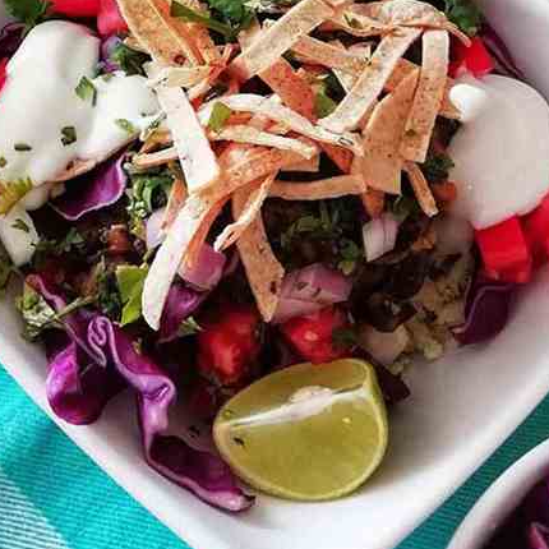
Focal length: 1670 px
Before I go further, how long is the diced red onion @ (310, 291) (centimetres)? 2.1
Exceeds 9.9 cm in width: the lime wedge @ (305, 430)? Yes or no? No.
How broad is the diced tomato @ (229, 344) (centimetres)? 1.7
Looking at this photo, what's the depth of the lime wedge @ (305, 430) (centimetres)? 45.1
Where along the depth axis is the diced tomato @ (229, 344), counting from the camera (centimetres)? 45.7
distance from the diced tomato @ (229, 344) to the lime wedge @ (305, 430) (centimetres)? 3.1
